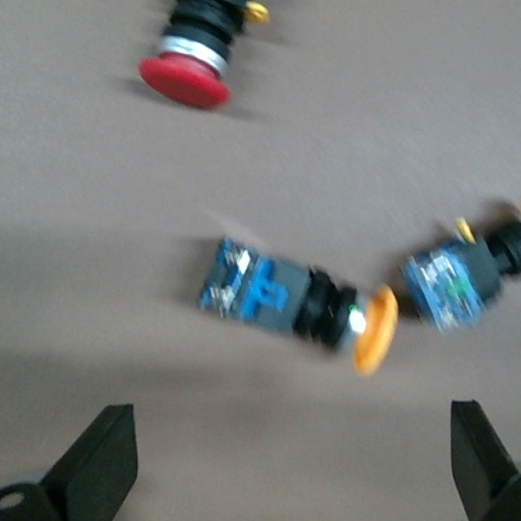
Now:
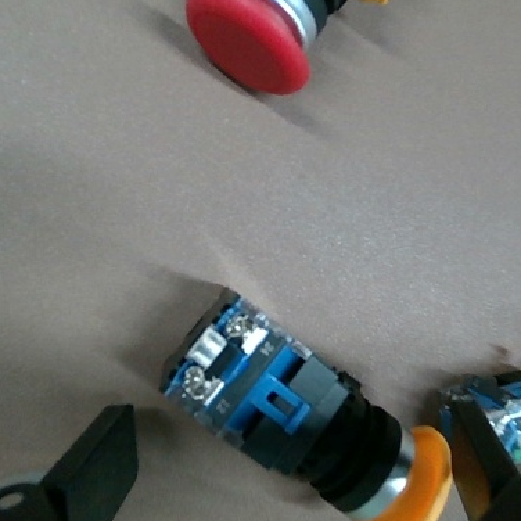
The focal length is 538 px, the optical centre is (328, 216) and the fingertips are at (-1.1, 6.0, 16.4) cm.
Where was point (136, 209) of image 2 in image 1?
[157, 207]
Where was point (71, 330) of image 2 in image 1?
[144, 292]
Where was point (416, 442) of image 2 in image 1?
[372, 298]
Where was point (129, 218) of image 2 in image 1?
[154, 213]
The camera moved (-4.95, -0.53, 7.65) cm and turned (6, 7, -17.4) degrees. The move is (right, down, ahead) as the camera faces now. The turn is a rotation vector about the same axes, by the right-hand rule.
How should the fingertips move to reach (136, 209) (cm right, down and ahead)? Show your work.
Match in image 1: (157, 207)
Lens distortion: small
Corrected for the turn = (157, 207) rotated by (-6, -7, 17.4) degrees = (85, 200)
Shift in x = 85 − 136 = -51 px
Pixels from centre = 85 − 328 = -243 px
Depth = (focal length × move right − pixels from centre × move ahead) ÷ shift = (538 × (-4.95) − (-243) × 7.65) ÷ (-51) = (-2663.1 − (-1858.95)) ÷ (-51) = -804.15 ÷ (-51) = 15.8 cm
Right of the camera = (x − centre x) × depth ÷ focal length = (136 − 328) × 15.8 ÷ 538 = -5.6 cm
Down from the camera = (y − centre y) × depth ÷ focal length = (209 − 216) × 15.8 ÷ 538 = -0.2 cm
From the fingertips = (right, down, depth) − fingertips = (-5.6, -0.2, 15.8) − (-1.1, 6.0, 16.4) = (-4.5, -6.2, -0.6) cm
Between the fingers? no
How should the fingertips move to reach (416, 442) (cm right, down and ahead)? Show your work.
Match in image 1: (372, 298)
Lens distortion: small
Corrected for the turn = (372, 298) rotated by (-6, -7, 17.4) degrees = (272, 356)
Shift in x = 272 − 416 = -144 px
Pixels from centre = 272 − 328 = -56 px
Depth = (focal length × move right − pixels from centre × move ahead) ÷ shift = (538 × (-4.95) − (-56) × 7.65) ÷ (-144) = (-2663.1 − (-428.4)) ÷ (-144) = -2234.7 ÷ (-144) = 15.5 cm
Right of the camera = (x − centre x) × depth ÷ focal length = (416 − 328) × 15.5 ÷ 538 = 2.5 cm
Down from the camera = (y − centre y) × depth ÷ focal length = (442 − 216) × 15.5 ÷ 538 = 6.5 cm
From the fingertips = (right, down, depth) − fingertips = (2.5, 6.5, 15.5) − (-1.1, 6.0, 16.4) = (3.6, 0.5, -0.9) cm
Between the fingers? maybe
